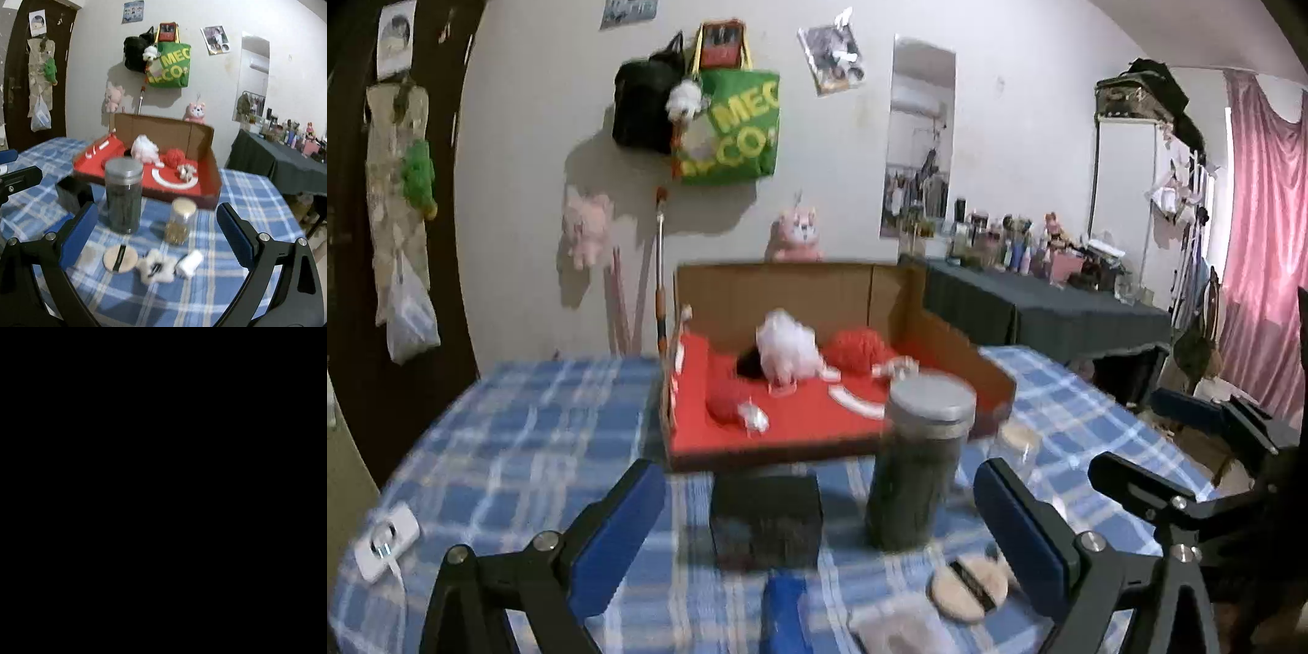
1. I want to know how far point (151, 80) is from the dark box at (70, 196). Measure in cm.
109
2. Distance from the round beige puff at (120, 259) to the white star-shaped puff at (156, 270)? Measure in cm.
6
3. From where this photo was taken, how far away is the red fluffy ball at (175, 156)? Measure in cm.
47
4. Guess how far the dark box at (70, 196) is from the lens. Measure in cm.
23
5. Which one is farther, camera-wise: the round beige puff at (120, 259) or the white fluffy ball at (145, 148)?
white fluffy ball
